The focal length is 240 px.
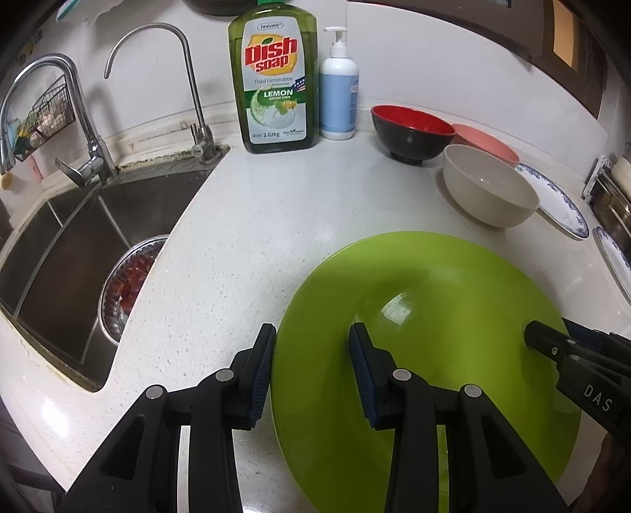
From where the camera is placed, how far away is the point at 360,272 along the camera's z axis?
0.143 meters

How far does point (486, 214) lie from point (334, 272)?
0.577 ft

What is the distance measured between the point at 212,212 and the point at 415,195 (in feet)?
0.715

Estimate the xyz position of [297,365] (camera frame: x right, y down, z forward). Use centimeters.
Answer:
(-0.7, 4.3, 10.1)

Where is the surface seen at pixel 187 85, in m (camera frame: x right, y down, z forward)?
(-0.226, -0.332, 0.299)

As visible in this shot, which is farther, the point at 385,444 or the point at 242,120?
the point at 242,120

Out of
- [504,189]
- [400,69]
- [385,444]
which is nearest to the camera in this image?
[385,444]

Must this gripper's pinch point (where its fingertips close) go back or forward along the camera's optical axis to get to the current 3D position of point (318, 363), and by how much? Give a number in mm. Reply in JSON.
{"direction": "back", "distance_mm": 26}

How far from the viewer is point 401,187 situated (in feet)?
0.821

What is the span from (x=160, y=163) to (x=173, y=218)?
0.364ft

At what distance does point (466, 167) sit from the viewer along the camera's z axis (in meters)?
0.238

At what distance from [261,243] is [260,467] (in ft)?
0.539

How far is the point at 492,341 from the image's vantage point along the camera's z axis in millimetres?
125

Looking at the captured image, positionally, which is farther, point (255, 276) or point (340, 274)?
point (255, 276)

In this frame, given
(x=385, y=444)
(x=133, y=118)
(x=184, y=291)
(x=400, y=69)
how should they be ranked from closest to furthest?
(x=385, y=444) → (x=184, y=291) → (x=400, y=69) → (x=133, y=118)

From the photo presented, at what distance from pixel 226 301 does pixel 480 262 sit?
0.190m

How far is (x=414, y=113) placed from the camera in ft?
0.944

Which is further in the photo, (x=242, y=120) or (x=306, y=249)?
(x=242, y=120)

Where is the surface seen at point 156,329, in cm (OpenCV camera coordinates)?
(-11.5, 4.5, 14.6)

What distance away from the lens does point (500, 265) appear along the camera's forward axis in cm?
14.6

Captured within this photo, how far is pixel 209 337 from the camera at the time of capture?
14.5 centimetres

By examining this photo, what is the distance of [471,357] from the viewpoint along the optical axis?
122 millimetres

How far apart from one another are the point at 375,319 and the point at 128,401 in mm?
176

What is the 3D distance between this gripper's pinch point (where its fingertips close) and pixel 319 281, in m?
0.027

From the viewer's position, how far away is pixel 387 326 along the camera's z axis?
136 millimetres

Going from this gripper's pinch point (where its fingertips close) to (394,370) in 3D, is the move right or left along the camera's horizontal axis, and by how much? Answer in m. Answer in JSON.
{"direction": "right", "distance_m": 0.031}

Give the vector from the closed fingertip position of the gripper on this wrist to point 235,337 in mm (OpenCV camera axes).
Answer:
(-50, 10, 15)
